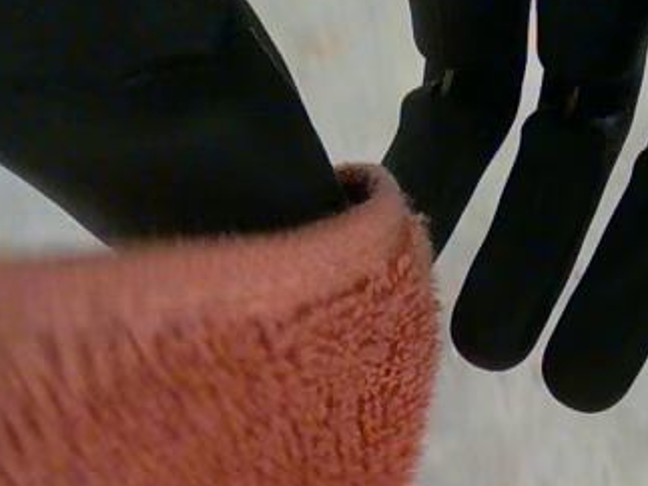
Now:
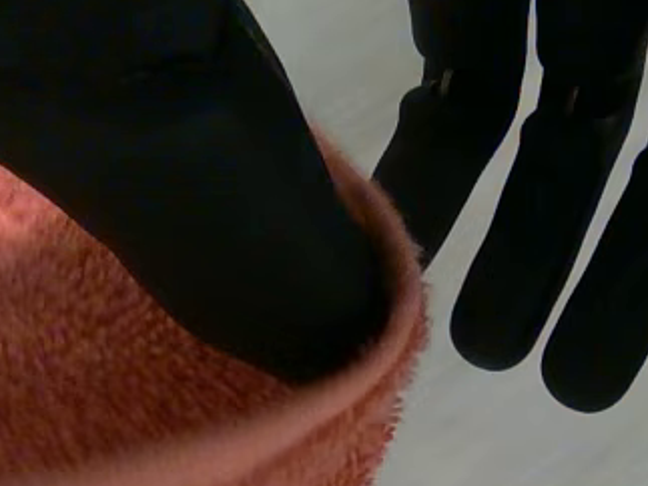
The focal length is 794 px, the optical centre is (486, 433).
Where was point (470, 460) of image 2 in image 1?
out of view
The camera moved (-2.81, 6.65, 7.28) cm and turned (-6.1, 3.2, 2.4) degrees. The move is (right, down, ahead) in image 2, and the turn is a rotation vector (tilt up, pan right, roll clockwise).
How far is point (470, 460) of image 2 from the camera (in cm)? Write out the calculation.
In image 1: out of view, so can't triangulate
Depth ≈ 53.5 cm
